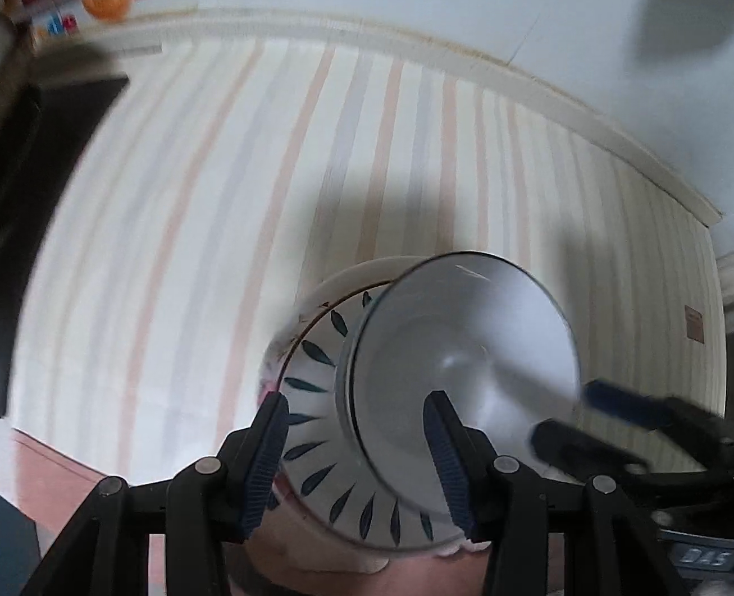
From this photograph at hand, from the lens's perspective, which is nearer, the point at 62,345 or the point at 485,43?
the point at 62,345

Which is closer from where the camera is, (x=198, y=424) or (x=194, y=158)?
(x=198, y=424)

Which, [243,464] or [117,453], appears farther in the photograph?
[117,453]

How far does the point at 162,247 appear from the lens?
28.0cm

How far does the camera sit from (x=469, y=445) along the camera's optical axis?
85mm

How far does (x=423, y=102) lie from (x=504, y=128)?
11.0 centimetres

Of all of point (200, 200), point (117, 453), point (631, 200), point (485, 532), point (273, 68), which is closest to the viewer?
point (485, 532)

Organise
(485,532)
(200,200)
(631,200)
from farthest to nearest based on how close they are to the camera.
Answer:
(631,200), (200,200), (485,532)

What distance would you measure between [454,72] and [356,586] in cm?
58.0

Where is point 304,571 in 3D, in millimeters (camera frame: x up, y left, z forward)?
(-242, 53, 230)

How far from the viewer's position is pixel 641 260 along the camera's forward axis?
38.0 centimetres

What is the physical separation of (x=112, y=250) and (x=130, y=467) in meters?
0.21

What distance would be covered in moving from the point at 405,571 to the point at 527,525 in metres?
0.28

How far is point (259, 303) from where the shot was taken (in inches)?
11.10

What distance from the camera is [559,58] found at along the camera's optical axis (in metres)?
0.30

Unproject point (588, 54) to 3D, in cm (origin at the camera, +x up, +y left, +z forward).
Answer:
(29.5, -27.2, 27.2)

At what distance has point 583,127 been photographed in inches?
15.07

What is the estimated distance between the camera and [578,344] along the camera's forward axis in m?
0.33

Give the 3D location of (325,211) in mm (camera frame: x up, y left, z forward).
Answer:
(81, 38, 313)

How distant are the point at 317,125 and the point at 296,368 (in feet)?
0.85

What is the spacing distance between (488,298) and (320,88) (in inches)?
12.79

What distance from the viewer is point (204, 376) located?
26.0cm

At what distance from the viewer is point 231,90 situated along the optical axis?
333mm
